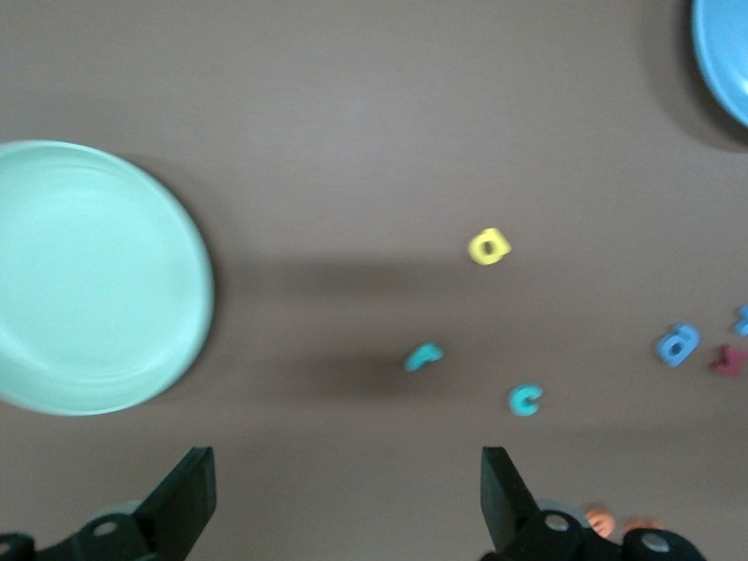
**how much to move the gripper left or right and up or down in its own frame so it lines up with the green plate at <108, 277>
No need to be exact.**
19 centimeters to the left; 5 centimeters up

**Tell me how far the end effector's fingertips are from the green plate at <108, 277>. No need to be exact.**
27 centimeters

